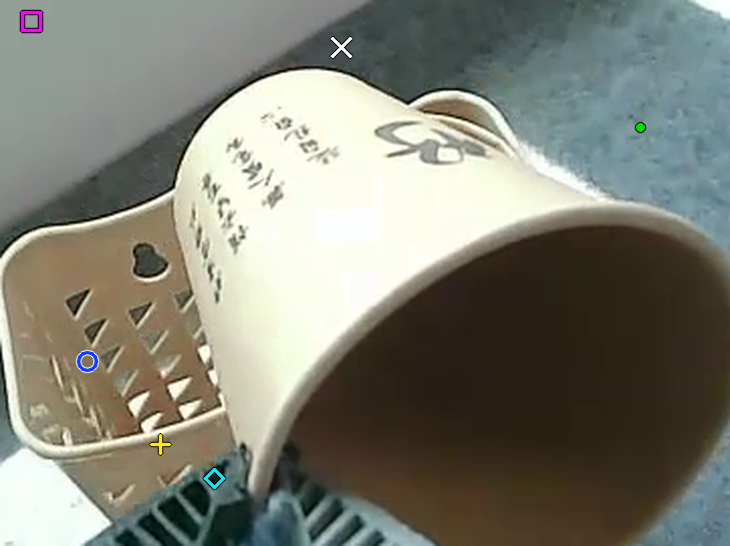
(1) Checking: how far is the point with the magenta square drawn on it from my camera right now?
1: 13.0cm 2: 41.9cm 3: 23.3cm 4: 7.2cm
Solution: 2
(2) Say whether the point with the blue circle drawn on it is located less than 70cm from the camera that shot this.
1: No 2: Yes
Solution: 2
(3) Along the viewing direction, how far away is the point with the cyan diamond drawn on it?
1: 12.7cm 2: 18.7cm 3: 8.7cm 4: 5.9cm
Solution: 1
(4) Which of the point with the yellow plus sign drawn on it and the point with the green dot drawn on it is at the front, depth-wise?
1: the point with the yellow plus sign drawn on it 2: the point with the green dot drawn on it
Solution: 1
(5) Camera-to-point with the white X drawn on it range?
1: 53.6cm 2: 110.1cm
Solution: 1
